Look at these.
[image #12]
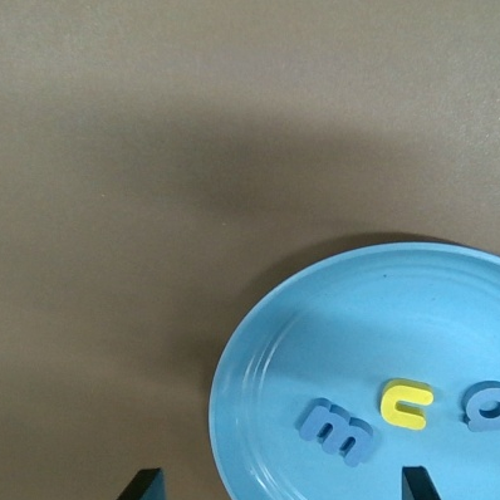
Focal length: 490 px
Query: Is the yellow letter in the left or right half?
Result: right
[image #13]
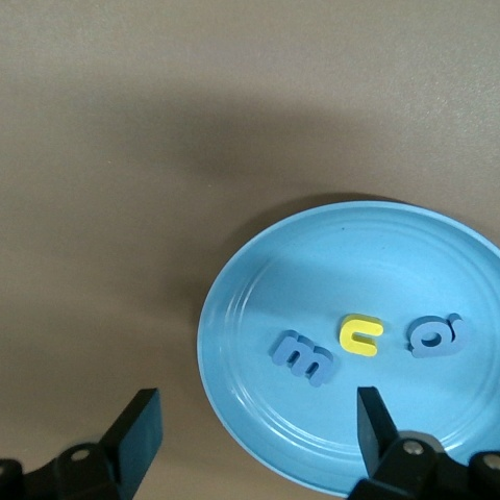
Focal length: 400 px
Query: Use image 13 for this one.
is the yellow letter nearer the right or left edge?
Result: right
